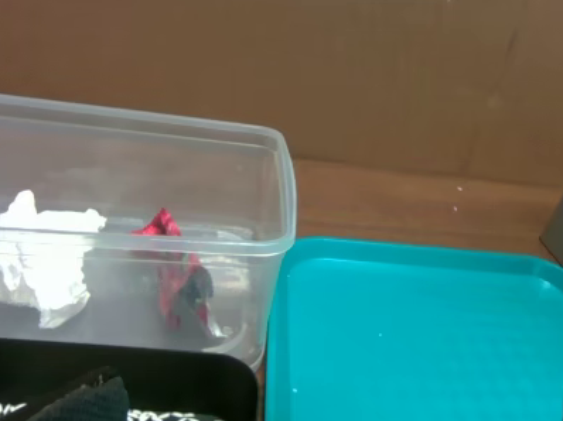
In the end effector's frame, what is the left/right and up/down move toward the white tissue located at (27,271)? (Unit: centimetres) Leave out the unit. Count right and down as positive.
(-16.7, 5.1)
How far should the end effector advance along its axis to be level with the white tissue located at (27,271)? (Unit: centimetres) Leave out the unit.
13.3
